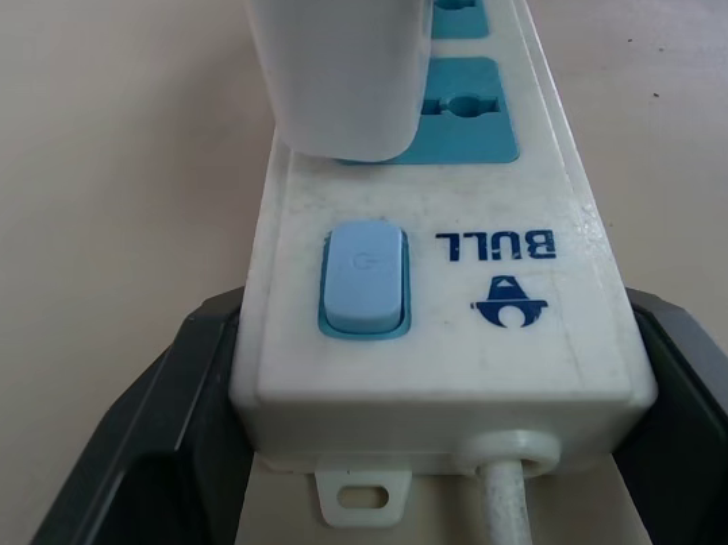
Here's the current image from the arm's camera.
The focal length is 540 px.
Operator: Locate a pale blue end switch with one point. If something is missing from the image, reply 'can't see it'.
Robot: 365,279
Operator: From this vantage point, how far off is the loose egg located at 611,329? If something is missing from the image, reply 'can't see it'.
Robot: can't see it
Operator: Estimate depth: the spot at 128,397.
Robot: It's roughly 6.7 centimetres from the lens.
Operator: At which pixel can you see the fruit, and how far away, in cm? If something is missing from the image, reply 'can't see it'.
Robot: can't see it
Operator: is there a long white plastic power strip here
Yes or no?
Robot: Yes
